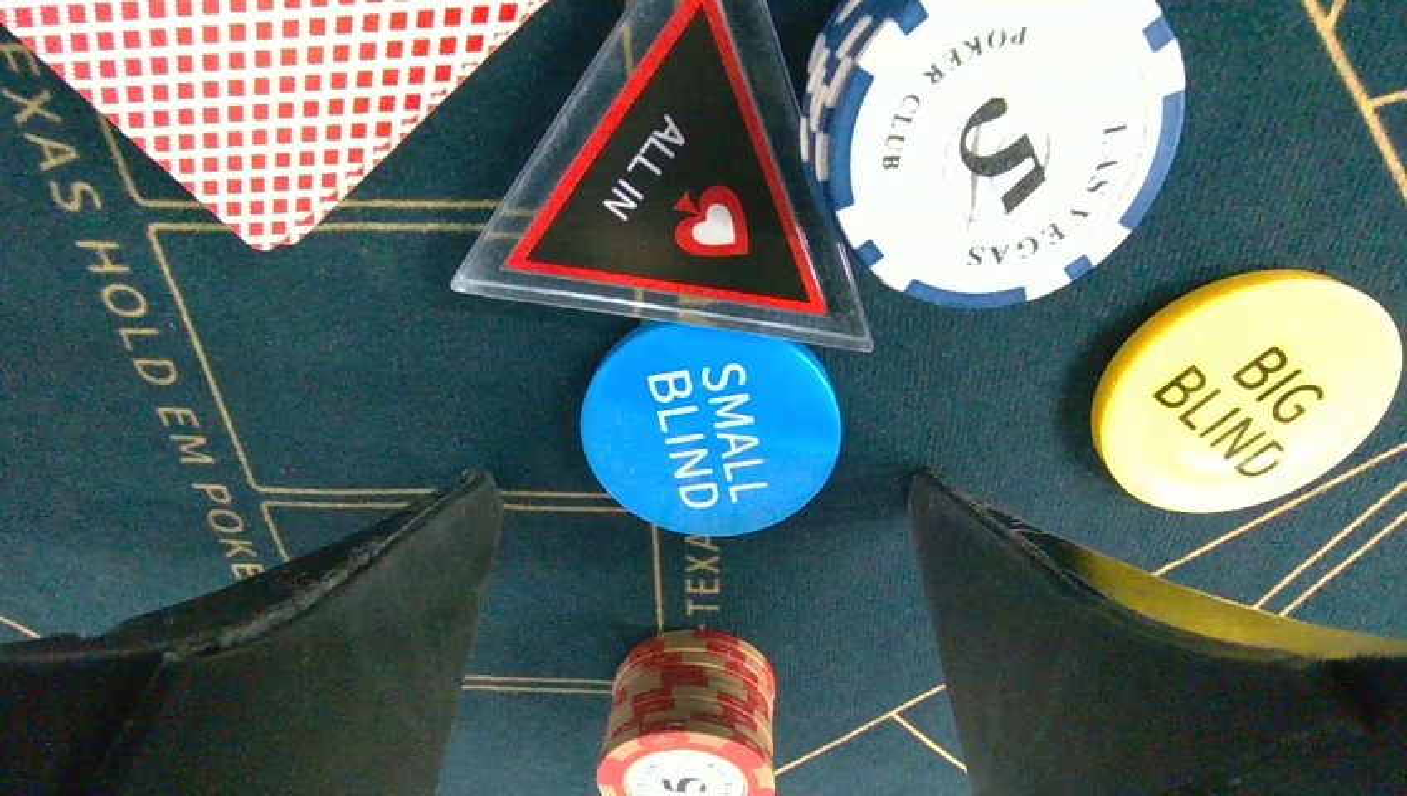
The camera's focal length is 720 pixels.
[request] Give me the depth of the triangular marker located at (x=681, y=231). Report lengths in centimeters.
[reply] Around 11.3 centimeters
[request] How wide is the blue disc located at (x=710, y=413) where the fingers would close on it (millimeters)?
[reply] Around 50 millimeters
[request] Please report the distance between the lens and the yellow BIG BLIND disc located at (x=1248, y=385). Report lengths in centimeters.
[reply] Around 12.7 centimeters
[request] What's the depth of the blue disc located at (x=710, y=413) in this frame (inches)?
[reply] Around 5.3 inches
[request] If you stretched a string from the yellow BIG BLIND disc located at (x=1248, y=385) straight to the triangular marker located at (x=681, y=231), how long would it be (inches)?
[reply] Around 4.2 inches
